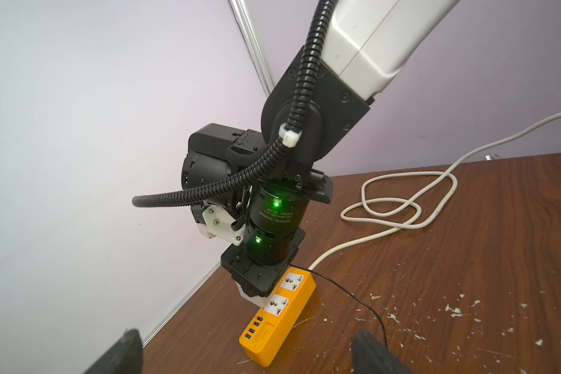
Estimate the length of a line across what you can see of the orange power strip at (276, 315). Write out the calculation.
Real span ~ 15.8 cm
Edges: (250, 358), (305, 270)
Apparent span = sqrt((305 - 250)**2 + (358 - 270)**2) = 104 px
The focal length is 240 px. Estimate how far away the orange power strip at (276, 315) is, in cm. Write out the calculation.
Distance from the camera = focal length * real span / apparent span = 240 * 15.8 / 104 = 36.5 cm
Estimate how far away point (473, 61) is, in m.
0.436
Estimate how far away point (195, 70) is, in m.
0.613
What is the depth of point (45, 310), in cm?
43.7
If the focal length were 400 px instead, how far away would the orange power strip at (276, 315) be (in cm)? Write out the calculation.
Distance from the camera = focal length * real span / apparent span = 400 * 15.8 / 104 = 60.8 cm
